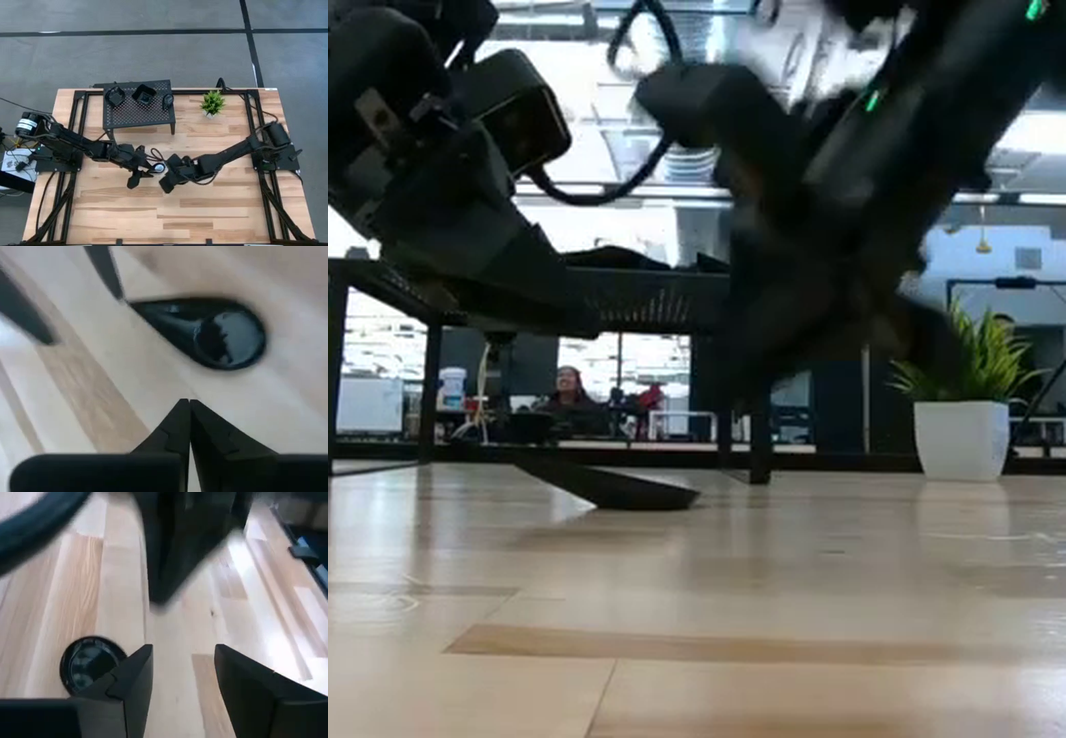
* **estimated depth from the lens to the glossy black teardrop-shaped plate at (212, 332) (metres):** 0.16
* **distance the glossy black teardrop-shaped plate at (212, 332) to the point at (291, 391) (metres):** 0.06
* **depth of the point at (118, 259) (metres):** 0.21
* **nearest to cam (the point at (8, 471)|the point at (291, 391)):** point at (291, 391)
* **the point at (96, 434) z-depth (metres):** 0.18
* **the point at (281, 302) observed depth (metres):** 0.14
